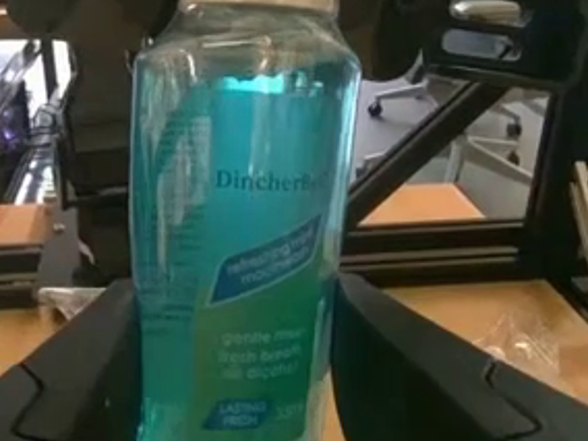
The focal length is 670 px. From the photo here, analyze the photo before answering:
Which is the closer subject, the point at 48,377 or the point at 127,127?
the point at 48,377

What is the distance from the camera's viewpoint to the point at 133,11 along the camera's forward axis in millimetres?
117

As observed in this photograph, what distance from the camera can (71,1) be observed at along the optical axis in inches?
5.16

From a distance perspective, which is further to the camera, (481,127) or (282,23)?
(481,127)

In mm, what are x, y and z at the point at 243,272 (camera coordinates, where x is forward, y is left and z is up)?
(92, 7, -7)

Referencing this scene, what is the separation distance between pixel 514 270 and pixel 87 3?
1.715ft

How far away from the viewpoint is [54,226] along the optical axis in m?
0.588

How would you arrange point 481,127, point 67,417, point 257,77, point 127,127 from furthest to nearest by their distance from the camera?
point 481,127, point 127,127, point 257,77, point 67,417

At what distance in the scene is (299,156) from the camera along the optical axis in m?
0.093

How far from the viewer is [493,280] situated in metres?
0.595

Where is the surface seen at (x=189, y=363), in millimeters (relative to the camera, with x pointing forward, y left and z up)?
(94, 15, -20)

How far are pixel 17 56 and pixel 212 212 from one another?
2.463 metres

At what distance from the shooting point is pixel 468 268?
1.933ft

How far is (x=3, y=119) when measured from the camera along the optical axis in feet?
6.776

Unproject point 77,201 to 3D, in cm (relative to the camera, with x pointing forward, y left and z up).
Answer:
(49.8, 16.7, 1.4)

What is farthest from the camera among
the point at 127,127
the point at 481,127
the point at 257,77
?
the point at 481,127

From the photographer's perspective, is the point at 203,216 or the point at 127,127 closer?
the point at 203,216

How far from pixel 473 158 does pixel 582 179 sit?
218.6 cm

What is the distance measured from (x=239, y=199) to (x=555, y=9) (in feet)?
0.392

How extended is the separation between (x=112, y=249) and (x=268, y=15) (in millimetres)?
442

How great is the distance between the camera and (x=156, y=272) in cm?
9.6

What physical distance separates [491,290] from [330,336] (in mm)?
504

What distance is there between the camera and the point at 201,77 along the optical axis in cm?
8.8
